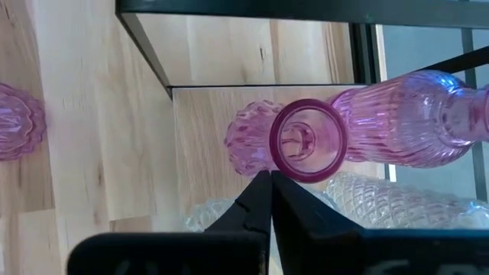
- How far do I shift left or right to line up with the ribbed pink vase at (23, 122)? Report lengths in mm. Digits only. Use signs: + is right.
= -196
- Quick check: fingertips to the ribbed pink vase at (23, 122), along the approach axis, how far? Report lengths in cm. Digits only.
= 9.6
